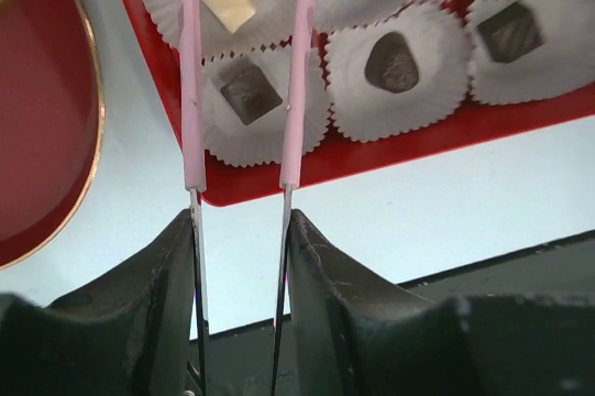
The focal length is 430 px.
> On which side should I place a label so it stays clear of the red plate at pixel x=12, y=101, right or left?
right
> To back away from the red plate at pixel x=12, y=101, should the gripper move toward the right or left side of the image?
right
